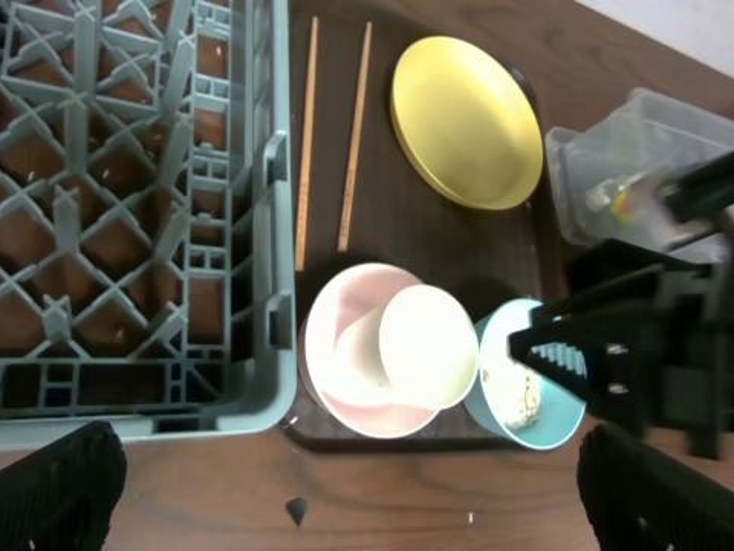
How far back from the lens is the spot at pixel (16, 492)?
2.6in.

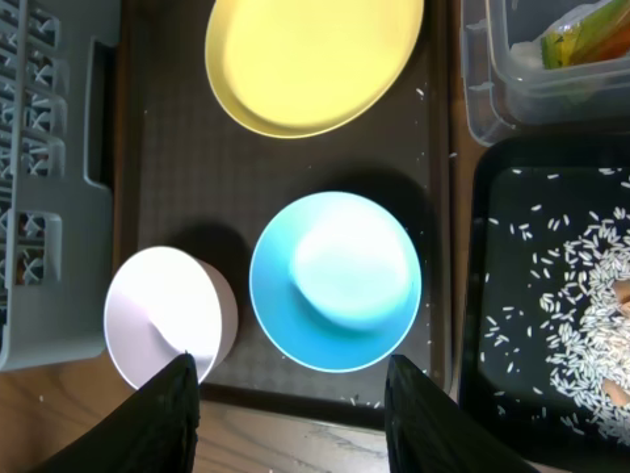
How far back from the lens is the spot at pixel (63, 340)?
14.5in.

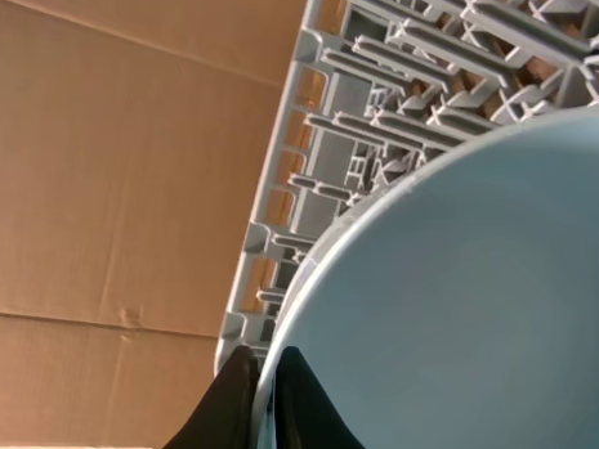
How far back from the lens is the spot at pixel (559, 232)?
4.9in.

